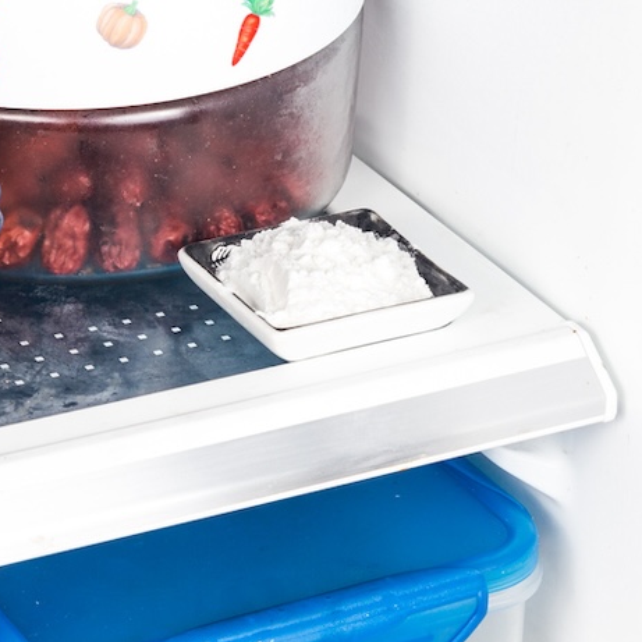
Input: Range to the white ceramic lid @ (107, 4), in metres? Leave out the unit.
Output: 0.889
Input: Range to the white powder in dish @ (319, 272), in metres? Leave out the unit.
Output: 0.918
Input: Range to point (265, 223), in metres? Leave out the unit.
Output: 0.952
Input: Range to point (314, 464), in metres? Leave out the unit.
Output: 0.884
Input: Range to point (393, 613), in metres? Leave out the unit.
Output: 0.930
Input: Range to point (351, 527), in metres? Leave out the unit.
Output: 0.964
